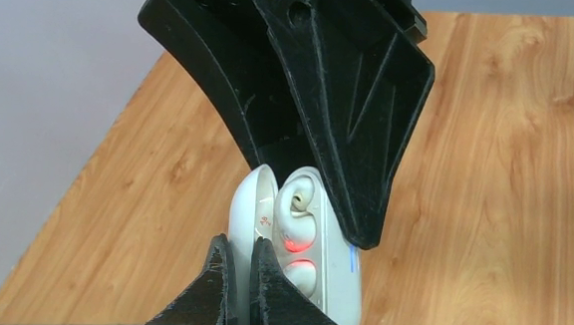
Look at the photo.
What's the camera's distance to the thin lid @ (254, 214)?
A. 14 centimeters
B. 7 centimeters
A.

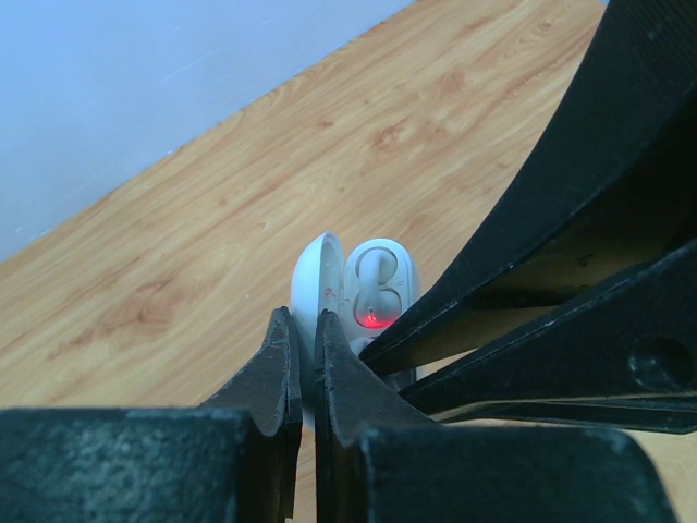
What's the camera's distance to pixel (310, 308)?
A. 14 centimeters
B. 6 centimeters
C. 22 centimeters
D. 9 centimeters
A.

